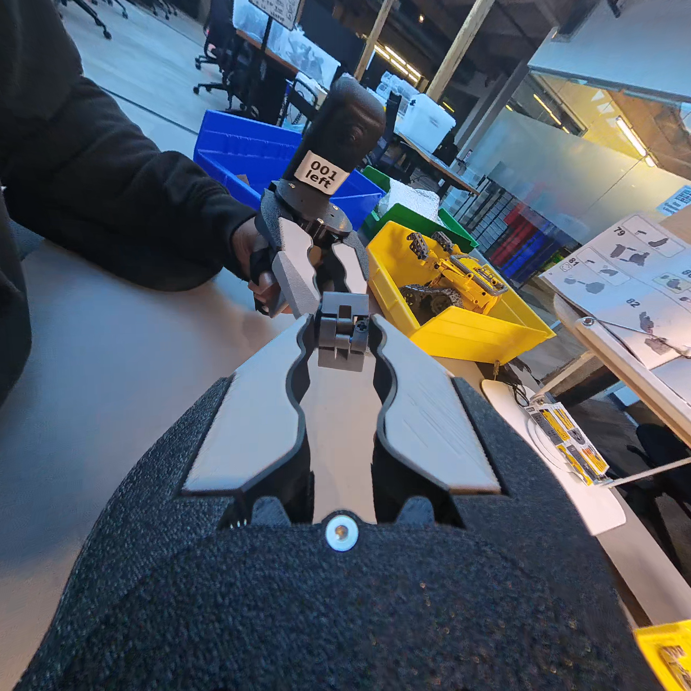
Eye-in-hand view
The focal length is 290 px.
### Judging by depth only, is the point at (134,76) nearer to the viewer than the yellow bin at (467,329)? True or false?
false

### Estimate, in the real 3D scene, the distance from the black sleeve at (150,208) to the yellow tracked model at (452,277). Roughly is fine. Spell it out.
thirty-nine centimetres

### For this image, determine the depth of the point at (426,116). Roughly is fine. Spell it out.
three hundred fifty-four centimetres

